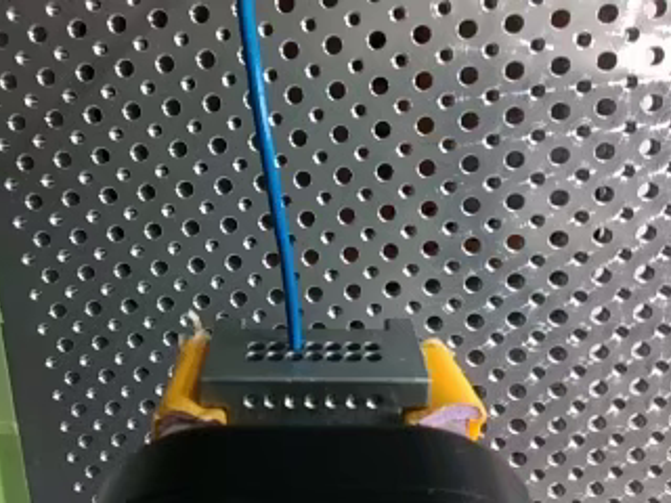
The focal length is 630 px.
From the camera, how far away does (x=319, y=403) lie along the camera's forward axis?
0.364 ft

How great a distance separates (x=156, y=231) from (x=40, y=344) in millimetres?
94

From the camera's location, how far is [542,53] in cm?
29.1

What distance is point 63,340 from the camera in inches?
13.51

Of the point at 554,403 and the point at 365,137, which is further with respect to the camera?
the point at 554,403

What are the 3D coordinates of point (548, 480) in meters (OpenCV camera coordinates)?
(0.115, 0.124, 0.346)

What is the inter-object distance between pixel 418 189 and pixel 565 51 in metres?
0.088

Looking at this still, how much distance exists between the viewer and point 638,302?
0.318 m

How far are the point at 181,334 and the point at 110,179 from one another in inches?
3.51

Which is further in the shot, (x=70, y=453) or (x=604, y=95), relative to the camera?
(x=70, y=453)

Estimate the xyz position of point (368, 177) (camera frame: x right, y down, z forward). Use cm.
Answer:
(1.6, -3.6, 30.9)

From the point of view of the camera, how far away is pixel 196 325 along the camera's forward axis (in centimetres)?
33.2

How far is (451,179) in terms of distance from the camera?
1.008 feet

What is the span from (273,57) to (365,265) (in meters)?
0.110

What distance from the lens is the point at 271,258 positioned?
32.7 centimetres

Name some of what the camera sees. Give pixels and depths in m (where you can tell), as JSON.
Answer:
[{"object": "connector", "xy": [315, 367], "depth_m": 0.112}, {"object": "perforated table", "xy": [537, 158], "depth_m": 0.303}, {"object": "blue cable", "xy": [269, 166]}]

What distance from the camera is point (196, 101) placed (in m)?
0.304

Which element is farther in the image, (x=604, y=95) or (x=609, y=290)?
(x=609, y=290)
